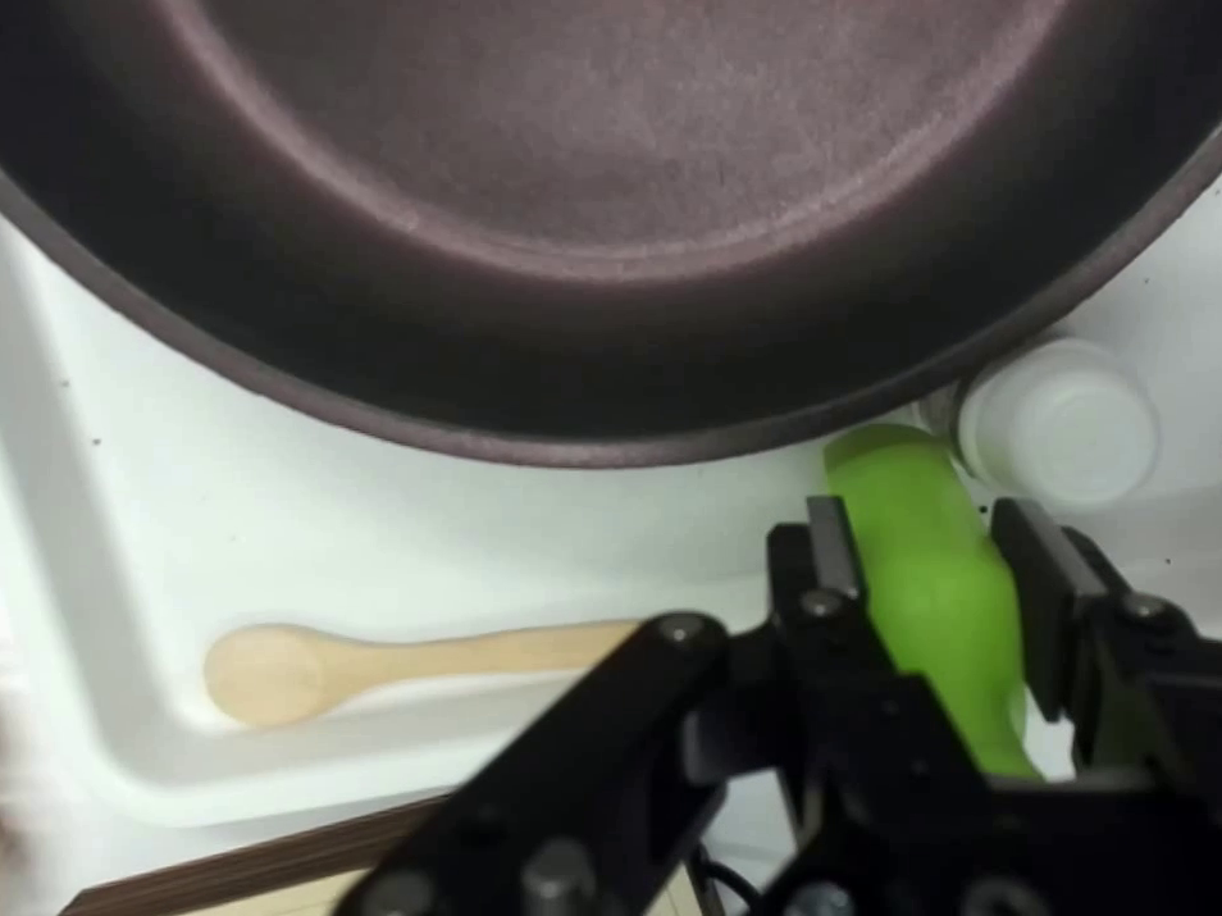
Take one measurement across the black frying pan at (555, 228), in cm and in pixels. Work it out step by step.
True size ≈ 22.7 cm
Edges: (24, 229), (1161, 229)
Size in pixels = 1161 - 24 = 1137 px
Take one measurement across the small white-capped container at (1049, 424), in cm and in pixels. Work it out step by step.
True size ≈ 3.3 cm
Edges: (1010, 357), (1085, 510)
Size in pixels = sqrt((1085 - 1010)^2 + (510 - 357)^2) = 170 px
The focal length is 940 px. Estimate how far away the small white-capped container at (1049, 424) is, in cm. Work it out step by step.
Distance from the camera = focal length * true size / size in pixels = 940 * 3.3 / 170 = 18.2 cm
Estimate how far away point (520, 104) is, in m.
0.233
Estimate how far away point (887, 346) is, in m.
0.202
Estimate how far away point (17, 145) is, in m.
0.196
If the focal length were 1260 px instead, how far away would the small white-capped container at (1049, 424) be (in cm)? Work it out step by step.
Distance from the camera = focal length * true size / size in pixels = 1260 * 3.3 / 170 = 24.5 cm
